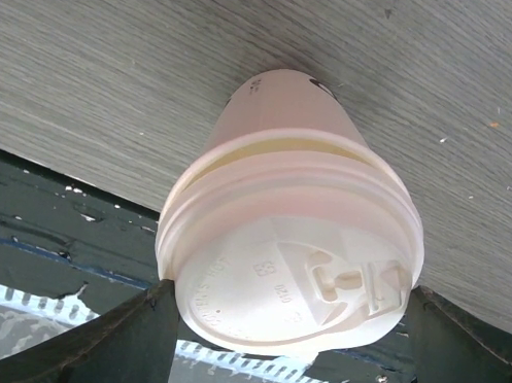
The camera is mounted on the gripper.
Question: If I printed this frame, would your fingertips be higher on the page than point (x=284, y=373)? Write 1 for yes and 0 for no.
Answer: 1

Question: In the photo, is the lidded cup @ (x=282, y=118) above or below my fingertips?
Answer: above

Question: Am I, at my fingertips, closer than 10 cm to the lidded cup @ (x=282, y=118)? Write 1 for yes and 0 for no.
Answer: 1

